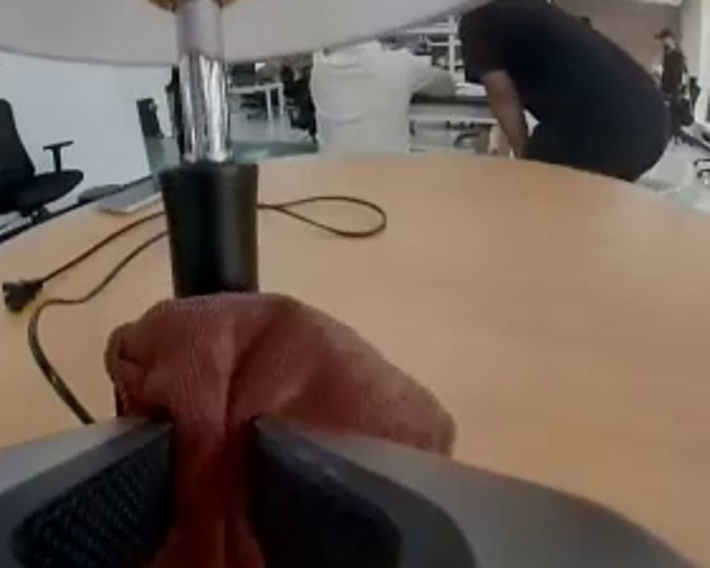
**What distance is there between the bunched red-brown cloth at (238, 435) and the surface at (405, 238) (centimetres)?**
around 29.1 cm

**Which one is farther, camera-wise: the bunched red-brown cloth at (238, 435) or the surface at (102, 97)?**
the surface at (102, 97)

**Report the depth value at the surface at (405, 238). In centimetres, please.**
around 36.9 cm

